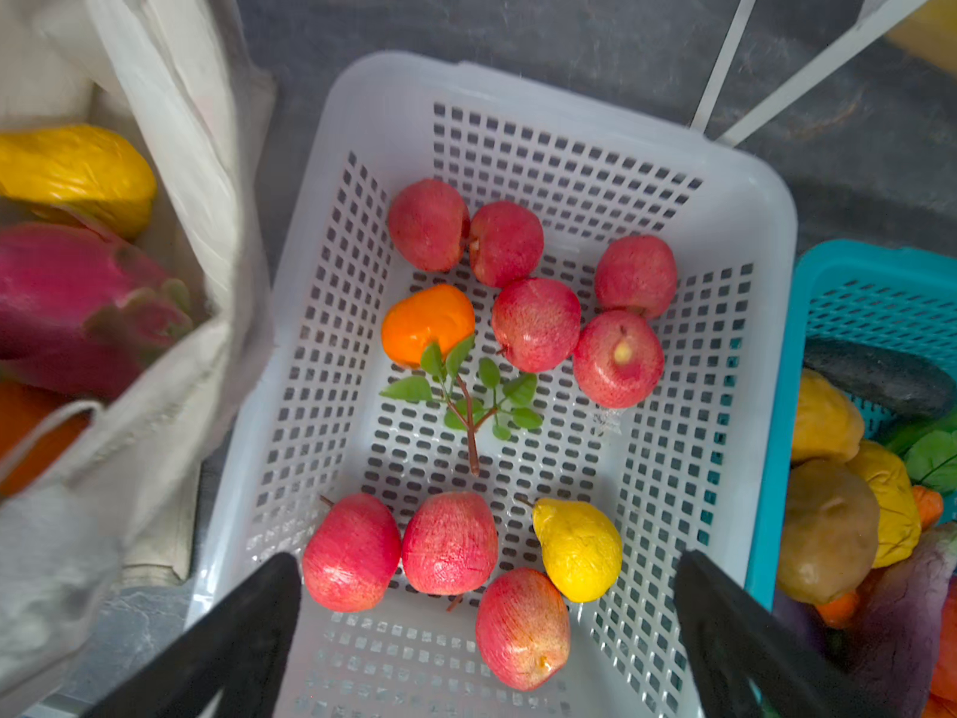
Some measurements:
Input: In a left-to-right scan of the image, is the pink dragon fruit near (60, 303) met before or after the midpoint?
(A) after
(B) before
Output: (B)
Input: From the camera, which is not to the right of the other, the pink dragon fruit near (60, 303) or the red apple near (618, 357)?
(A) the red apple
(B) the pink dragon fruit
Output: (B)
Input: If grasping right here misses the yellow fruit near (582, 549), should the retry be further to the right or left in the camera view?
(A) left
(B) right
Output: (B)
